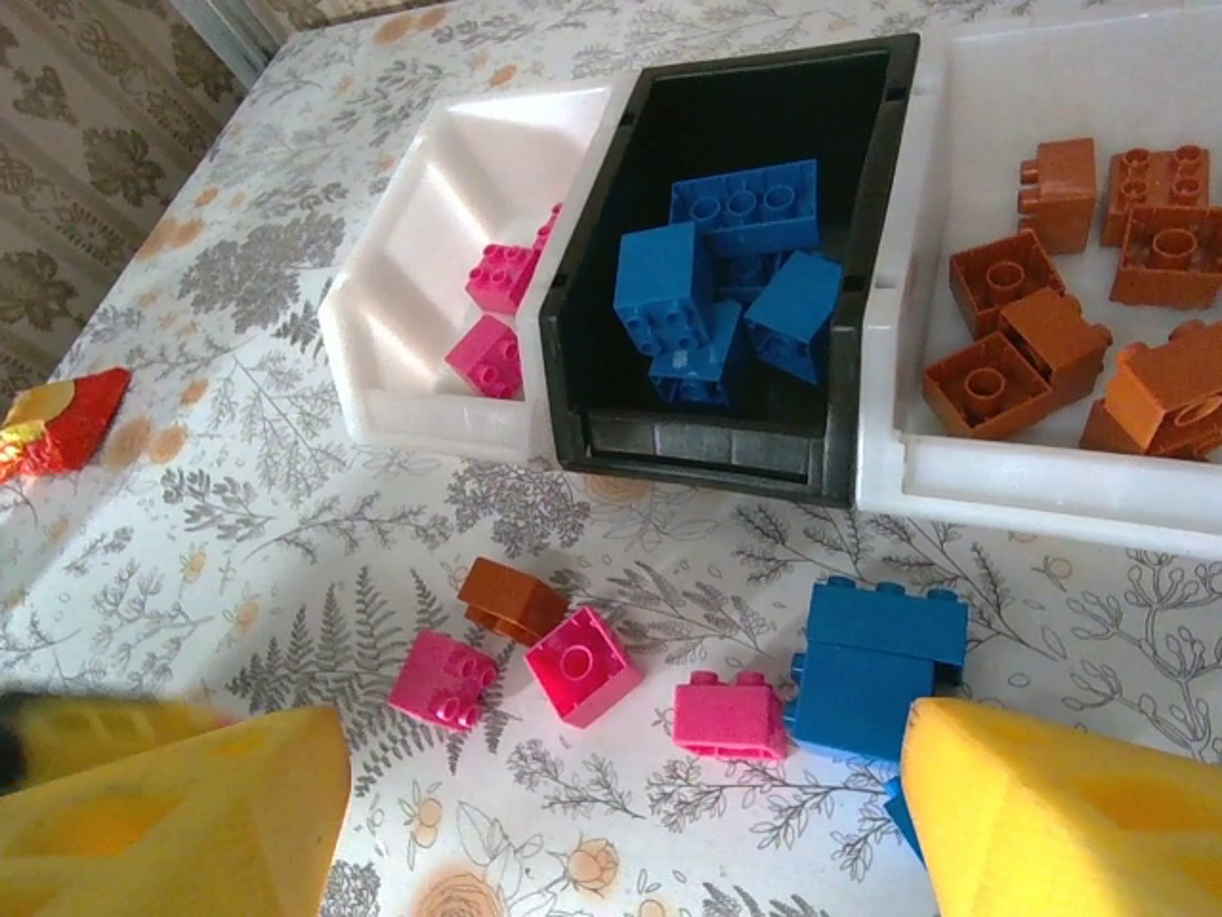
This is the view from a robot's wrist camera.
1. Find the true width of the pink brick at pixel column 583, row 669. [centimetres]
3.4 centimeters
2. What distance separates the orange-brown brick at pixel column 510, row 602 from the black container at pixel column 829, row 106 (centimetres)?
24.3 centimeters
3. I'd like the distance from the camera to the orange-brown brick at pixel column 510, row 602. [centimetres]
28.9 centimeters
